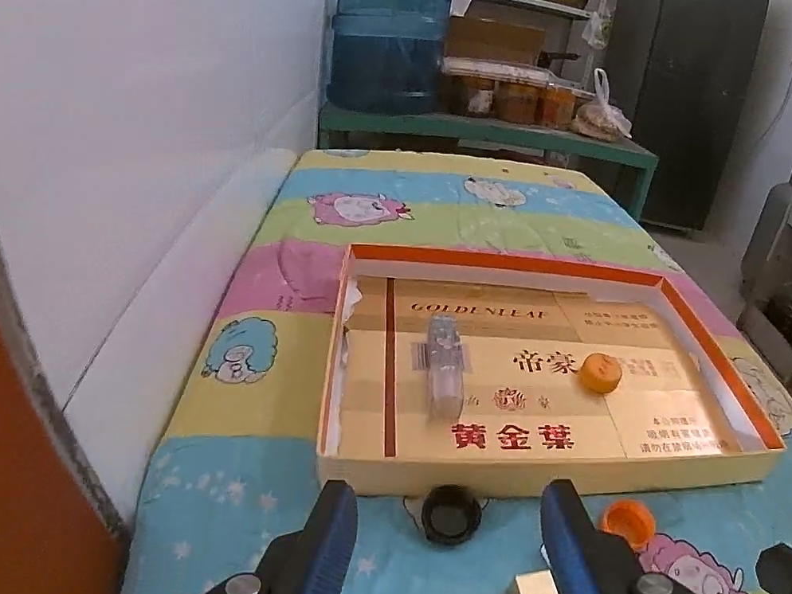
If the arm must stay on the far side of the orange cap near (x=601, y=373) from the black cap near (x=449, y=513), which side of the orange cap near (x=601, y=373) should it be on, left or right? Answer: right
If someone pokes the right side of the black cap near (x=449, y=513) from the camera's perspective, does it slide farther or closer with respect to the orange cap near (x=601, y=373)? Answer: farther
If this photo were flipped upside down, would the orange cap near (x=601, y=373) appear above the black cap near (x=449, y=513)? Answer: no
